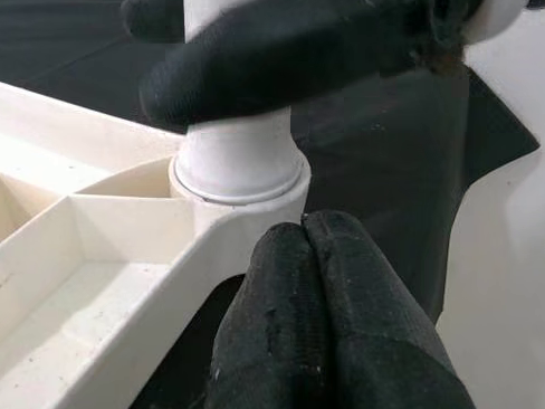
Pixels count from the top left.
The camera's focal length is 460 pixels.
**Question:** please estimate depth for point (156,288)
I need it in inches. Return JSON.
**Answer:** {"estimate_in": 6.3}

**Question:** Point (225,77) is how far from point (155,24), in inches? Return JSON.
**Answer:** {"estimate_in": 3.7}

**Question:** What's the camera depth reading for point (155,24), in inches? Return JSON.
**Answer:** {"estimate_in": 7.2}

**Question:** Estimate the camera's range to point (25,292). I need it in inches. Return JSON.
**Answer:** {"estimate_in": 7.4}

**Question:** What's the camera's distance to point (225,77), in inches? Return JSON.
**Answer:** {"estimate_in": 4.2}

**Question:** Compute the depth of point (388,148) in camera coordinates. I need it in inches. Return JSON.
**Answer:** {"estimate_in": 12.8}

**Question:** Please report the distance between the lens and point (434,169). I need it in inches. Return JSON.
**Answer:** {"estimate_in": 12.3}

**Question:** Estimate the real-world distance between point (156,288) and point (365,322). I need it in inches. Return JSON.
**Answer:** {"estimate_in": 4.4}

